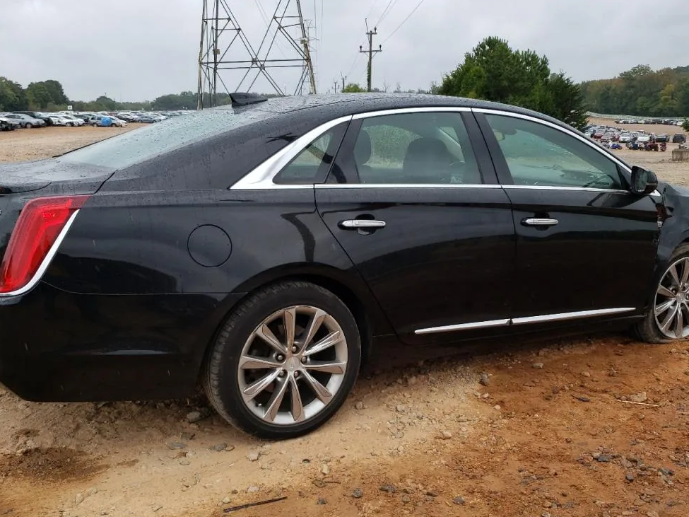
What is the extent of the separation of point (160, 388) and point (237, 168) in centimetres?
101

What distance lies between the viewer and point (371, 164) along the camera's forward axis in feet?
11.8

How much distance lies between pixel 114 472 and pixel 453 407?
5.57 ft

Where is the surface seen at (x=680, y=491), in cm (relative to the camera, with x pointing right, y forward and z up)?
(137, 293, -95)

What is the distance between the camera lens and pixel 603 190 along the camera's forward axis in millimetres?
4266

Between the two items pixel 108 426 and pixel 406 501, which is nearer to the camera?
pixel 406 501

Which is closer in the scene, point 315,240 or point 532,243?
point 315,240

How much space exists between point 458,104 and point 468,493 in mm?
2097

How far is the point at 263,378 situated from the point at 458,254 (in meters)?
1.17

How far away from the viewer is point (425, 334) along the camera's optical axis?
369 cm

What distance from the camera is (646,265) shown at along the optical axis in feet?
14.5

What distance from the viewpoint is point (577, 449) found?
332 centimetres

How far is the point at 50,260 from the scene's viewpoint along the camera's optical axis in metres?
2.83

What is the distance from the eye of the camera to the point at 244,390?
320cm

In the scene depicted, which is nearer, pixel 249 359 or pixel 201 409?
pixel 249 359

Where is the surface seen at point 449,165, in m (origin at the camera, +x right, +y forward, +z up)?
(0.55, 3.82, 0.48)

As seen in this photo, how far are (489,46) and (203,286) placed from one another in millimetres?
55767

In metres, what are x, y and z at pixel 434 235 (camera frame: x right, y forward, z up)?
(0.45, 3.60, 0.11)

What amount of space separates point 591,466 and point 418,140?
1.79 metres

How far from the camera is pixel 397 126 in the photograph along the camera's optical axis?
3749 millimetres

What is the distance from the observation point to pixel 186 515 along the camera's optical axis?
9.26 ft
